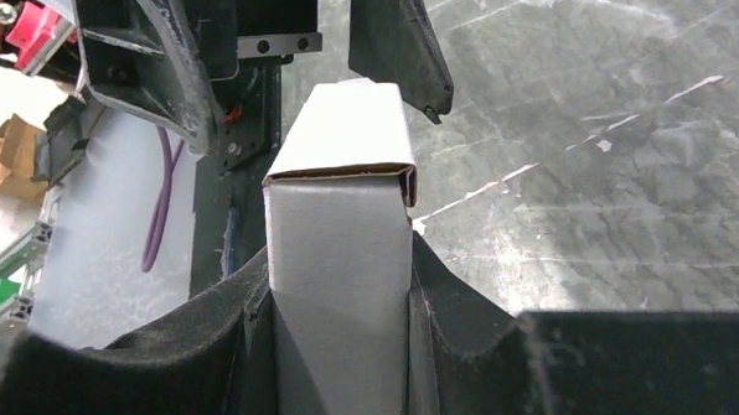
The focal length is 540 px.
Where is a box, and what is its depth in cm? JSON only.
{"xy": [3, 170], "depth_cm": 239.3}
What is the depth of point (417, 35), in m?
0.204
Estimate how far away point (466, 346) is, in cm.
6.7
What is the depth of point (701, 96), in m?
0.267
